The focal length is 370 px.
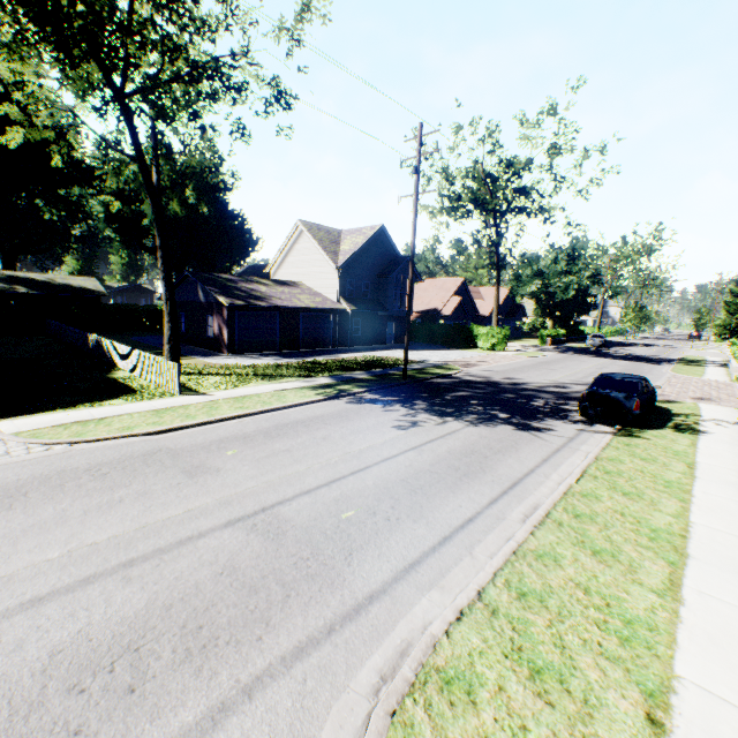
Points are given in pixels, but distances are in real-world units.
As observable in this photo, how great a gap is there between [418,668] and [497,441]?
7.79 meters

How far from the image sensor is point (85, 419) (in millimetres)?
10648

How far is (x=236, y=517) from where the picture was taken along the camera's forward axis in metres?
6.33

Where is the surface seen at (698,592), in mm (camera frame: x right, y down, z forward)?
(4412, 2990, 4945)

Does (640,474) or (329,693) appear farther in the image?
(640,474)

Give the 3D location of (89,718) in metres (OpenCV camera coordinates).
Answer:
(-2.43, 3.04, 3.20)

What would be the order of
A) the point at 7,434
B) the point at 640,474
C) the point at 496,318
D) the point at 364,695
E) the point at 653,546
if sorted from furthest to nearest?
the point at 496,318 > the point at 7,434 > the point at 640,474 > the point at 653,546 > the point at 364,695

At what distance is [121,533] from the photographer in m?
5.74

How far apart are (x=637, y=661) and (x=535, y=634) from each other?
991 mm

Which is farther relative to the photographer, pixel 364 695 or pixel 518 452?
pixel 518 452

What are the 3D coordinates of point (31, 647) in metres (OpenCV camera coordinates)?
(-3.49, 2.88, 3.82)

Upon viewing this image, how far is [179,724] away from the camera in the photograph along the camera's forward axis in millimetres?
3191

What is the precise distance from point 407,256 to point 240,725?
1401 inches

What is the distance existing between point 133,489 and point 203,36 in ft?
46.4

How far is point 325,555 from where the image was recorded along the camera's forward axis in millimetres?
5488

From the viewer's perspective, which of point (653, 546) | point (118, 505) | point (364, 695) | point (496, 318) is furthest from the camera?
point (496, 318)

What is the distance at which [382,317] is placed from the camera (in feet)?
121

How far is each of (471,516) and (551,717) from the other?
3462 millimetres

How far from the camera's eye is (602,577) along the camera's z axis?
514 cm

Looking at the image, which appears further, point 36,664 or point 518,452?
point 518,452

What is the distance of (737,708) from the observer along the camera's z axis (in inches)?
137

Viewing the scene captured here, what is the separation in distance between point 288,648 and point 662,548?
5.83 m

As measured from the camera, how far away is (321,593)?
4.76 metres
